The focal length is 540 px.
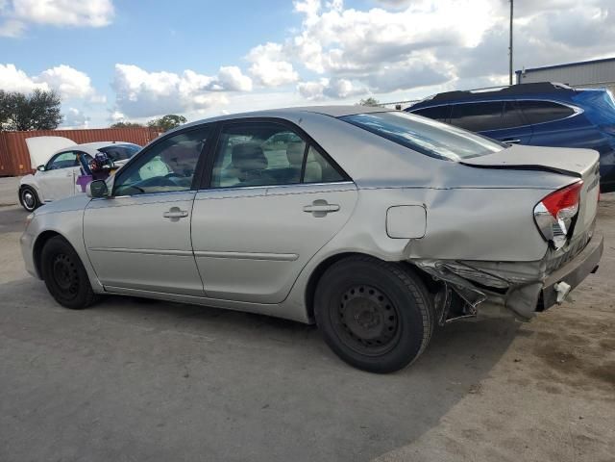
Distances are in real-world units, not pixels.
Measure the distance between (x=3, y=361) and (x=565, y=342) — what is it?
3.91m

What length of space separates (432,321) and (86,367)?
234 cm

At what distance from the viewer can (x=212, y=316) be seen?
4559 mm

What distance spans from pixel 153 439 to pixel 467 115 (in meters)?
6.75

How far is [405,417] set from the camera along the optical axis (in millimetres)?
2809

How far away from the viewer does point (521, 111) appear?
7.51m

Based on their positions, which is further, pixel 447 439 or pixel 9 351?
pixel 9 351

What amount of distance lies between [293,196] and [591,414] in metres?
2.01

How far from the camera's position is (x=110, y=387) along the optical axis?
11.0 feet

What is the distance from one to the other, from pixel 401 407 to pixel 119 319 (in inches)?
108

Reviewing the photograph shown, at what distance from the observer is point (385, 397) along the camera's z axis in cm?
301

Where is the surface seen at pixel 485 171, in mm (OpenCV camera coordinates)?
(963, -319, 2902)

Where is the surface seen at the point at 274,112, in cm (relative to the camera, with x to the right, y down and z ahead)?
(-23, -83, 376)

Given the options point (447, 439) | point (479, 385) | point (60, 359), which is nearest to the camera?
point (447, 439)

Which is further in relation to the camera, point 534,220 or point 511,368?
point 511,368

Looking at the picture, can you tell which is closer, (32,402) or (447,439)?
(447,439)

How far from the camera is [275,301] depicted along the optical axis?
3.59 meters

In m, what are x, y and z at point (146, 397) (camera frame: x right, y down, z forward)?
(-0.96, 0.99, 3.19)

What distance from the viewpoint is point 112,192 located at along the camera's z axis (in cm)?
441

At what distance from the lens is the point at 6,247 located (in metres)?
8.36

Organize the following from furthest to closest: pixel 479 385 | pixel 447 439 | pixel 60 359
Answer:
pixel 60 359 > pixel 479 385 > pixel 447 439

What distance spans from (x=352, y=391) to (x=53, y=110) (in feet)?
189

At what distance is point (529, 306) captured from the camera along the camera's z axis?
2.81 meters
